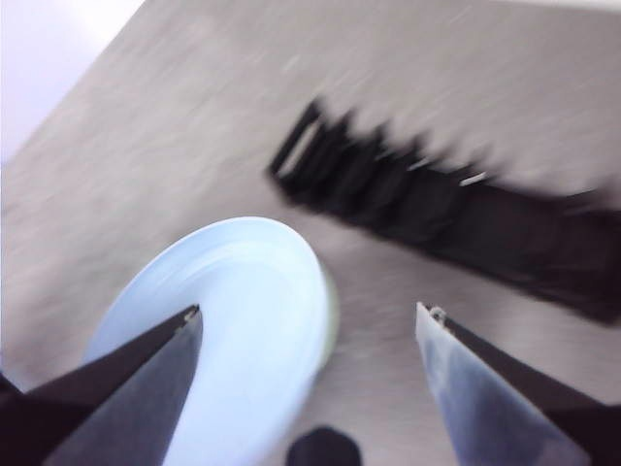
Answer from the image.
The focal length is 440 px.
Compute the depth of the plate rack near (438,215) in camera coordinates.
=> I'd say 19.1 inches.
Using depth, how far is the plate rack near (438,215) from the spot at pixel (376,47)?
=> Best guess: 12.3 inches.
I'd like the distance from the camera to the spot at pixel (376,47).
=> It's 25.8 inches away.
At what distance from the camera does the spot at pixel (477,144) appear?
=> The camera is 21.3 inches from the spot at pixel (477,144).
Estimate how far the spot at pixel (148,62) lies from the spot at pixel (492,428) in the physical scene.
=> Straight line: 33.6 inches.
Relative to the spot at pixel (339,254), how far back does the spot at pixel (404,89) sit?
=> by 3.1 inches
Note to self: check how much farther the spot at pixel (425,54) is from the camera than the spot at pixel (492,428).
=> Something like 20.9 inches.
